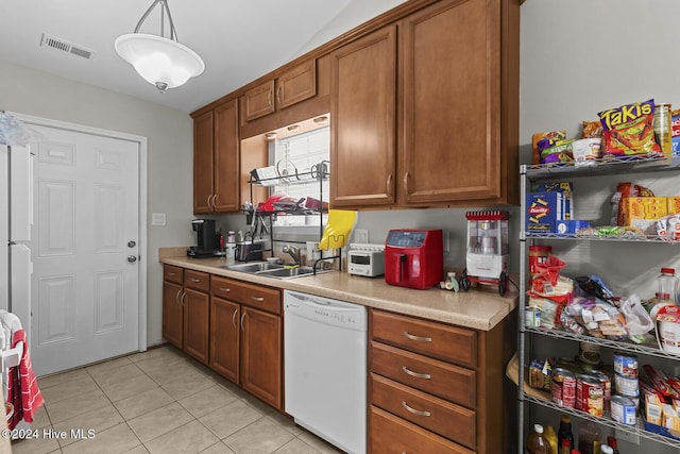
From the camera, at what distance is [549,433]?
4.70ft

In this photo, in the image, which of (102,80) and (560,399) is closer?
(560,399)

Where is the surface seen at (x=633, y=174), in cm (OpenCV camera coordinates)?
(129, -23, 143)

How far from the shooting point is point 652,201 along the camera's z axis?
1.25 metres

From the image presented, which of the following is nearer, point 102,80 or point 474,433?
point 474,433

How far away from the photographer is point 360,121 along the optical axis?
2.02 meters

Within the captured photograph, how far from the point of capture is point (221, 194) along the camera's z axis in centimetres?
321

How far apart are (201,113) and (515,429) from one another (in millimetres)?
3660

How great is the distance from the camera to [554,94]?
1.63m

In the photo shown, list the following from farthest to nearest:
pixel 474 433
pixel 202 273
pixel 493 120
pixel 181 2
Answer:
pixel 202 273
pixel 181 2
pixel 493 120
pixel 474 433

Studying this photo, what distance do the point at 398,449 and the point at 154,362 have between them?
2.47 metres

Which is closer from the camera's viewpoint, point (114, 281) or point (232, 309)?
point (232, 309)

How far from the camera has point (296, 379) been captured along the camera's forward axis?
6.29 ft

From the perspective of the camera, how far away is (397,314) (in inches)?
59.0

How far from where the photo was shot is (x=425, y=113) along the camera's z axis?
1.75 metres

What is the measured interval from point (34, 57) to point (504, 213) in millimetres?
3482

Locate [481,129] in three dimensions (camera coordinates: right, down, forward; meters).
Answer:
(0.68, -0.47, 1.57)

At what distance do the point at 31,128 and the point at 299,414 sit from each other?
116 inches

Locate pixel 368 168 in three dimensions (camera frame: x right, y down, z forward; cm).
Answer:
(17, -36, 200)

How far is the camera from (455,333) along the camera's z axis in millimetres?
1311

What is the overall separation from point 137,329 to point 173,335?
379mm

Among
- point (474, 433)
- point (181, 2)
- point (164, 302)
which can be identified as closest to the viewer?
point (474, 433)

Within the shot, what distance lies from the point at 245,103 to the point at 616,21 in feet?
8.34
